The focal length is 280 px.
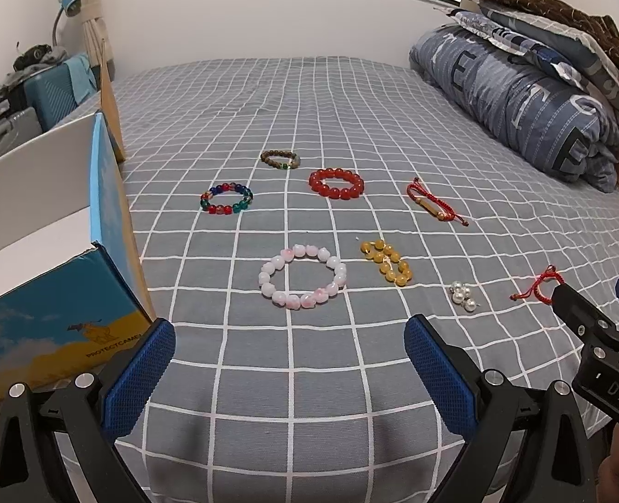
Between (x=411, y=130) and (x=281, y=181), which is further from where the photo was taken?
(x=411, y=130)

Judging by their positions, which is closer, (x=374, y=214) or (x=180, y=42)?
(x=374, y=214)

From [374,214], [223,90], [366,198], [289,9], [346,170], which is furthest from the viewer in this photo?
[289,9]

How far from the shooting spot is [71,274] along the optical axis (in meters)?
0.110

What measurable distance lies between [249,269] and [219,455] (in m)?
0.160

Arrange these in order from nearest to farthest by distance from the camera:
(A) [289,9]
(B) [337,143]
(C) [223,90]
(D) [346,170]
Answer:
(D) [346,170] → (B) [337,143] → (C) [223,90] → (A) [289,9]

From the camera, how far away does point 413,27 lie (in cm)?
89.0

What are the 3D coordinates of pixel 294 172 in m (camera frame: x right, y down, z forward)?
(-0.020, -0.111, 0.387)

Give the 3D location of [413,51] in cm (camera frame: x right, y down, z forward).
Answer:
(47.5, -86.4, 95.5)

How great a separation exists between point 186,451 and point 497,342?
252 mm

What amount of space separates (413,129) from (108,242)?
0.648 meters

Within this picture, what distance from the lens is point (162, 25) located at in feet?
2.704

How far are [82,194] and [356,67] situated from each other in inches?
42.04

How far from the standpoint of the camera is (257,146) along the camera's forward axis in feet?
1.489

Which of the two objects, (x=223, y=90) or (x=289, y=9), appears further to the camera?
(x=289, y=9)

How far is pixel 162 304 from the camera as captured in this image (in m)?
0.217

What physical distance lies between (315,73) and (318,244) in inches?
35.24

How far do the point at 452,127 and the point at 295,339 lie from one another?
725 millimetres

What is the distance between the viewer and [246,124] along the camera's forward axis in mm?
552

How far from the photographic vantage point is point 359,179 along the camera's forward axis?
0.364 m

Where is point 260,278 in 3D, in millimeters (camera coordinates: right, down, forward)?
(-41, 23, 236)

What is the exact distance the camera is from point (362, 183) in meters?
0.362

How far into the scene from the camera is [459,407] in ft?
0.215
